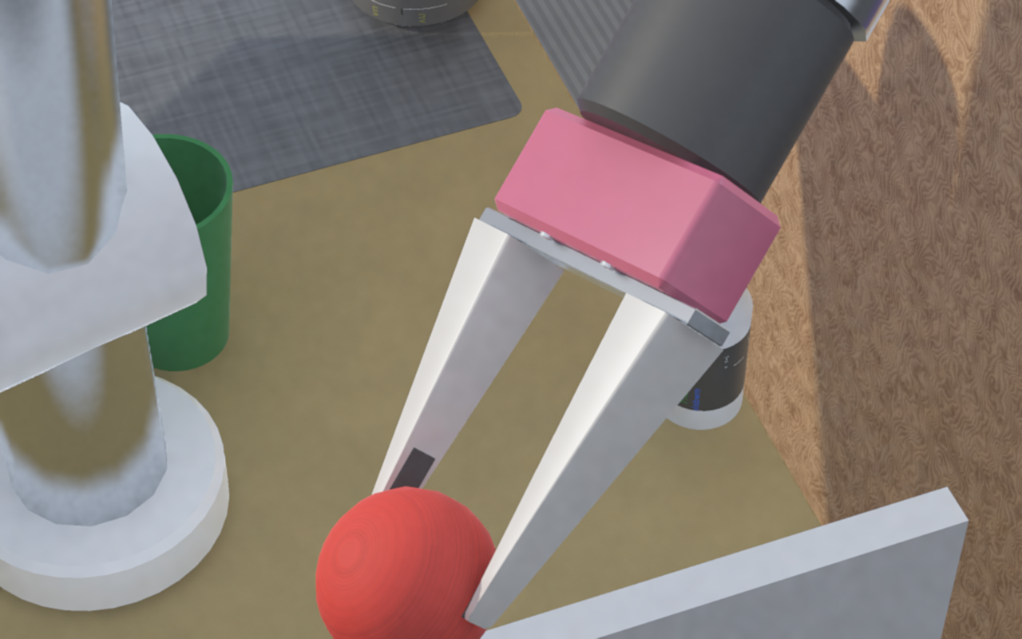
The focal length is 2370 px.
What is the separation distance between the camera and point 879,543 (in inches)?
40.65

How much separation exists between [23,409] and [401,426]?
329mm

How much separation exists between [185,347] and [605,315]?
0.226 meters

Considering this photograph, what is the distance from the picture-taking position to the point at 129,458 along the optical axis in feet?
3.688

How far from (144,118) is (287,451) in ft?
0.881

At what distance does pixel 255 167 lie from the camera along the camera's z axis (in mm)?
1360

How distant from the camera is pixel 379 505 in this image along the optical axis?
77.2cm

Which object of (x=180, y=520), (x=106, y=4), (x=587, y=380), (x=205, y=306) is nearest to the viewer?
(x=587, y=380)

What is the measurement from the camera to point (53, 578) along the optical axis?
3.708 feet

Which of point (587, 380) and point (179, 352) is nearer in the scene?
point (587, 380)

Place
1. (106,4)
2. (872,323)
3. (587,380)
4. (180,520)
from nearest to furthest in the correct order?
(587,380) < (106,4) < (180,520) < (872,323)

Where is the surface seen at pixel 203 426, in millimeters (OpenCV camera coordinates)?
(-154, 54, 1186)

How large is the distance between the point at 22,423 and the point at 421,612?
15.53 inches

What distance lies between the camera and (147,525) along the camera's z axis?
114.4cm

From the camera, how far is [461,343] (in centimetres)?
80.7

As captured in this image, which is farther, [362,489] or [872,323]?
[872,323]

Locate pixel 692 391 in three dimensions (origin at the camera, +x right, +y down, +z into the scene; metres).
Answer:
(0.093, 0.037, 1.209)

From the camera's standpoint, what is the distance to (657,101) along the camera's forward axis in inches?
29.86

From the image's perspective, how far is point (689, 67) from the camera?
758 mm

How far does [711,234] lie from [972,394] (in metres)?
0.896

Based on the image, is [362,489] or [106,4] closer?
[106,4]

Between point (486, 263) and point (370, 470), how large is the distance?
41.9cm

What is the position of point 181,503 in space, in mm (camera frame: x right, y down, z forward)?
(-160, 90, 1153)
